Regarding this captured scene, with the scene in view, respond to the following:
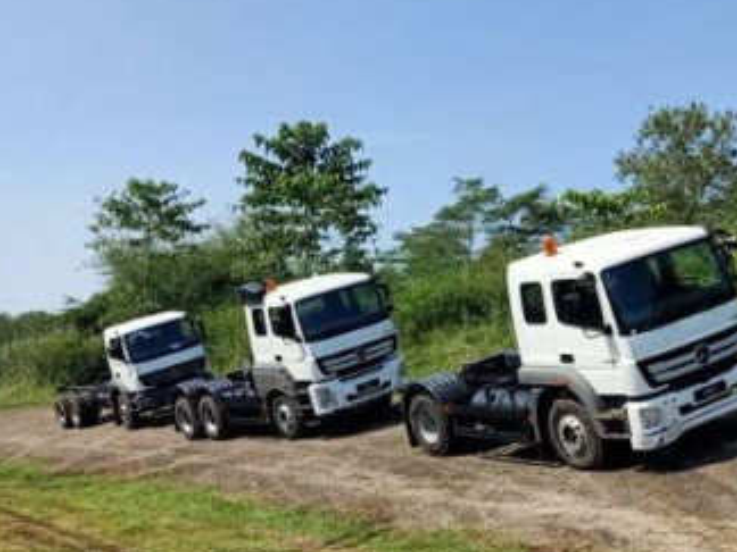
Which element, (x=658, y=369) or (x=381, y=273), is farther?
(x=381, y=273)

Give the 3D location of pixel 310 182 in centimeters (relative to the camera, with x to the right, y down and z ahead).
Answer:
(-163, -264, 3114)

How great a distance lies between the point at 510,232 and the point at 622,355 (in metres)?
38.1

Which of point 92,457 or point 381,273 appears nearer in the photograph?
point 92,457

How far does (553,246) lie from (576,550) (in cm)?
417

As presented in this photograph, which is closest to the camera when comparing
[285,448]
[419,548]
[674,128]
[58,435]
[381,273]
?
[419,548]

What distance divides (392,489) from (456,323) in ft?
44.7

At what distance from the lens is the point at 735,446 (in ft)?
37.0

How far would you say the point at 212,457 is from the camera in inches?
670

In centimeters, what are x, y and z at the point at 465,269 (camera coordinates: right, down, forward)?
(241, -16, 2689)

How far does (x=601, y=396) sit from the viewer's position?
11112mm

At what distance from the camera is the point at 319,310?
17.0 metres

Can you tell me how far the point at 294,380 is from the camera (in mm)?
17135

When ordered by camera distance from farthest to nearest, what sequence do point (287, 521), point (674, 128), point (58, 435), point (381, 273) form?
1. point (674, 128)
2. point (381, 273)
3. point (58, 435)
4. point (287, 521)

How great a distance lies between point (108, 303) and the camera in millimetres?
40567

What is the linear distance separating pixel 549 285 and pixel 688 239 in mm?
1530

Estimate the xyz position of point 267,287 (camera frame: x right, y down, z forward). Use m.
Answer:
(-1.66, 0.19, 17.96)

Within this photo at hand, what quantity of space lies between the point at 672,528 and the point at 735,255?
1095 centimetres

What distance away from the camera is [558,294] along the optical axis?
11509 millimetres

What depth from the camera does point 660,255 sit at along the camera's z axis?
1112 cm

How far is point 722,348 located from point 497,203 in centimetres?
3898

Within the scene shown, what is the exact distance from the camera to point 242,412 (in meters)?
18.6

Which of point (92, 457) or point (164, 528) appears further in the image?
point (92, 457)
